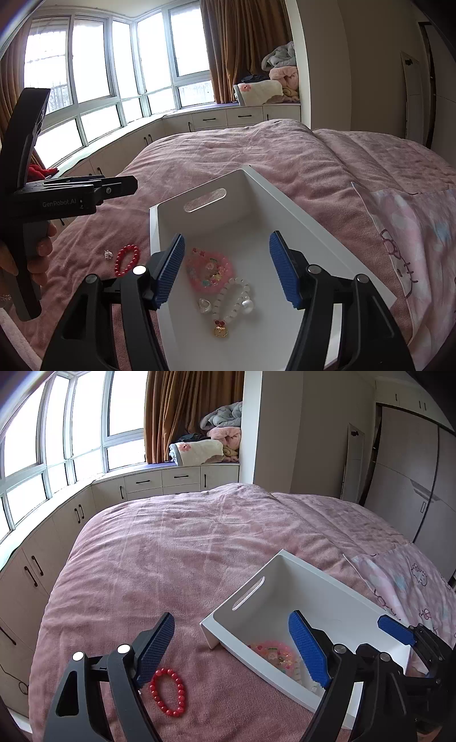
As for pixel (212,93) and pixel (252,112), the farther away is pixel (212,93).
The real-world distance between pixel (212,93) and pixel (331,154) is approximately 209 cm.
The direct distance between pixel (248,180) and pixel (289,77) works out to 161 cm.
